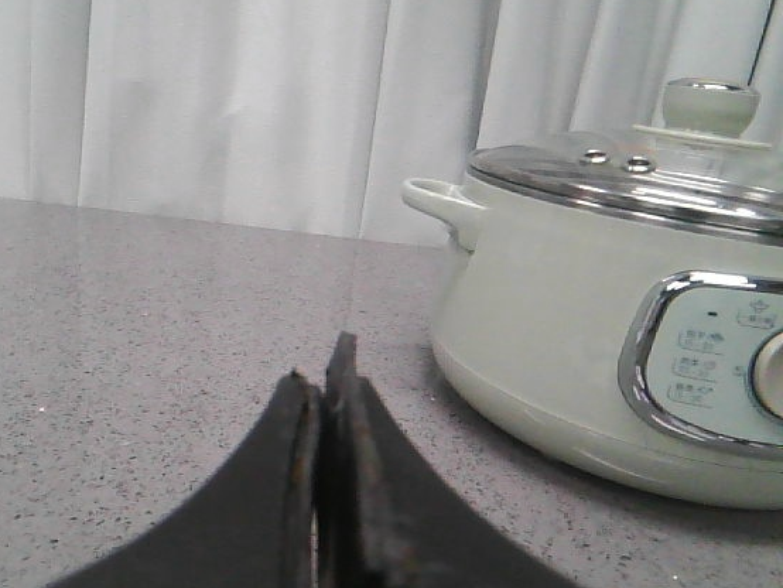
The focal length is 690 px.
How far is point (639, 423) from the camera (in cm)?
29.9
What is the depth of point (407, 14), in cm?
72.0
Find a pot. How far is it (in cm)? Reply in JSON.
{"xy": [585, 314], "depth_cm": 30.7}
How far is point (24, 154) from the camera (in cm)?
76.4
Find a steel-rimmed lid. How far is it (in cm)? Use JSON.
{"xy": [642, 177], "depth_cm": 30.8}
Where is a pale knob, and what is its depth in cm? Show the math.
Position in the image: (711, 105)
Edge pixels: (705, 133), (711, 80)
Apparent size = √((711 − 705)² + (133 − 80)²) = 53 px
Physical size ≈ 2.7 cm
Depth = focal length × physical size ÷ apparent size = 690 × 2.7 ÷ 53 = 35.2 cm
